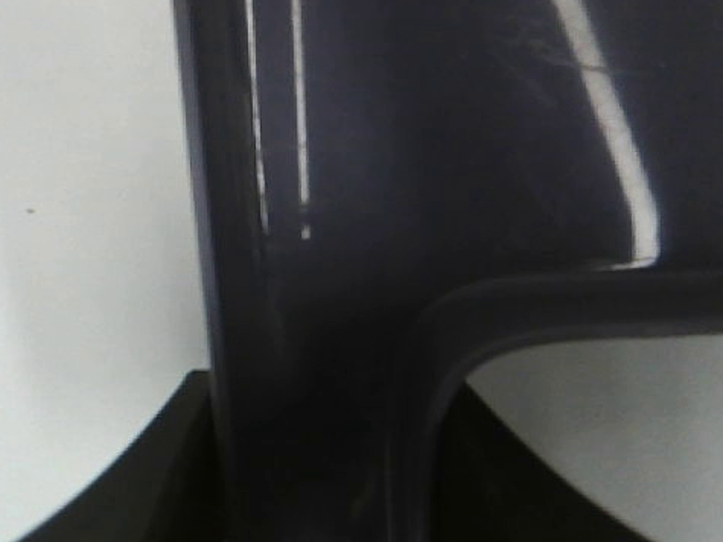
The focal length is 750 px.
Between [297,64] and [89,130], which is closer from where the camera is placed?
[297,64]

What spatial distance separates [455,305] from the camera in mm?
117

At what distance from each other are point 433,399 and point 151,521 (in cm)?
4.6

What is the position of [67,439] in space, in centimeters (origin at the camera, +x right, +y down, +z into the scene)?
(-5.9, 3.4, 15.0)

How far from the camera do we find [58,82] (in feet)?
0.430

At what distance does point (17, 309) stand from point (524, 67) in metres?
0.104

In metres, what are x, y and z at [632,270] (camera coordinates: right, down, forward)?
(0.041, 0.000, 0.118)

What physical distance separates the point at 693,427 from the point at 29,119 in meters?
0.130

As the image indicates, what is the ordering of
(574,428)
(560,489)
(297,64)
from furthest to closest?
(574,428) → (297,64) → (560,489)

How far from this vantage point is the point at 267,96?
0.109 meters

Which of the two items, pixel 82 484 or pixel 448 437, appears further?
pixel 82 484

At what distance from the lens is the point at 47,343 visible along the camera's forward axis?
0.476 ft

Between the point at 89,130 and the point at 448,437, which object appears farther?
the point at 89,130

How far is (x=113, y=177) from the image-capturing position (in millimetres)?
135

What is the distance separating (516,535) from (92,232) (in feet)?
0.313

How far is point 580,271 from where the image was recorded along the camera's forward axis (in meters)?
0.118

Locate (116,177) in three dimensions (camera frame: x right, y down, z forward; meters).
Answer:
(-0.045, -0.017, 0.135)

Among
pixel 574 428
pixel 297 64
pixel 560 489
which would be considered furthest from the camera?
pixel 574 428

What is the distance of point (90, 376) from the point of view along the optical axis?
14.6cm

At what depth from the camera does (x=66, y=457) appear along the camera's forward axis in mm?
151

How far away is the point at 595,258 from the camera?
117mm
